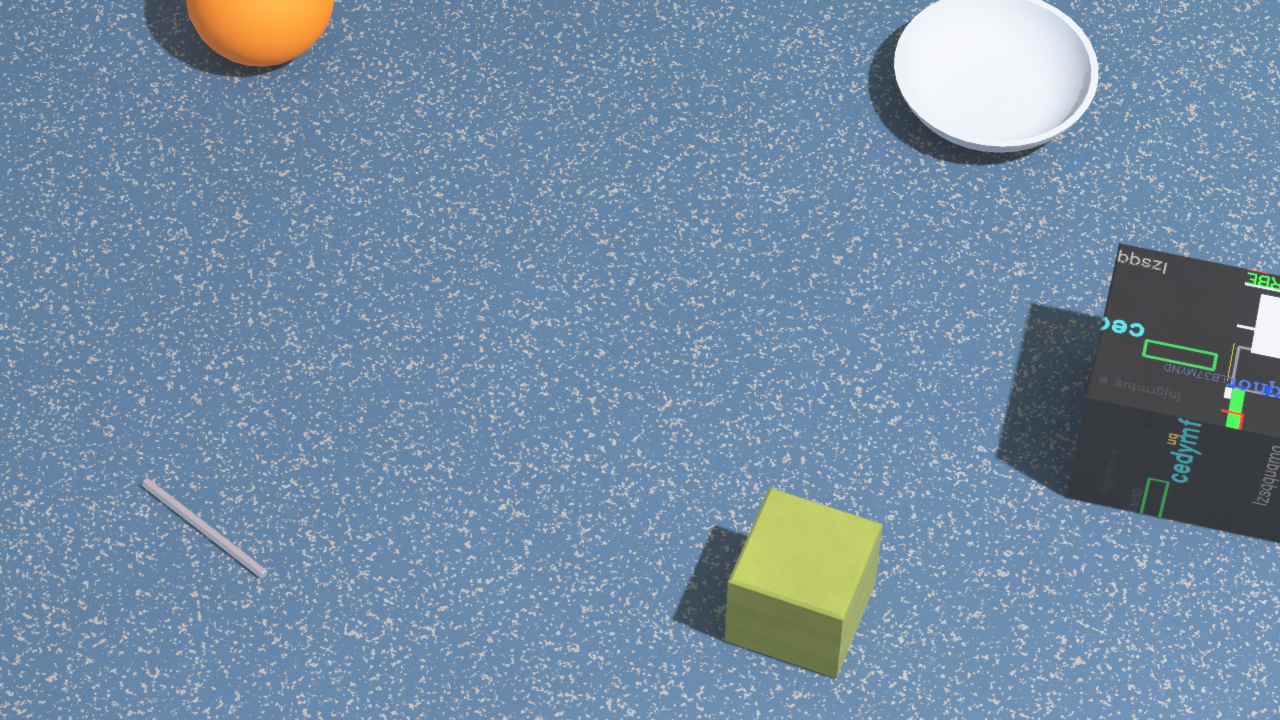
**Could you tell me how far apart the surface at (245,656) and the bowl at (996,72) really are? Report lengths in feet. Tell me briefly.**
That's roughly 1.4 ft.

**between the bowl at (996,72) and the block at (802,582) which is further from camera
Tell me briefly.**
The bowl is deeper.

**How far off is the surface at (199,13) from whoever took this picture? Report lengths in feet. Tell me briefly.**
The camera is 4.8 ft from the surface at (199,13).

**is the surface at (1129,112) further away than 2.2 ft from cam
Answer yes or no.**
Yes

